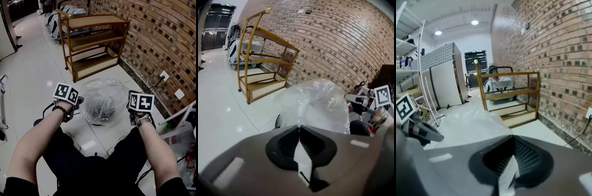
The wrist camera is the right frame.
Q: How far back from the lens is the spot at pixel (468, 75)?
A: The spot at pixel (468, 75) sits about 566.0cm away.
Q: Let me know the depth of the spot at pixel (542, 69).
A: The depth is 65.3cm.
Q: Are the camera and the spot at pixel (524, 64) separated by more than 300cm?
A: No
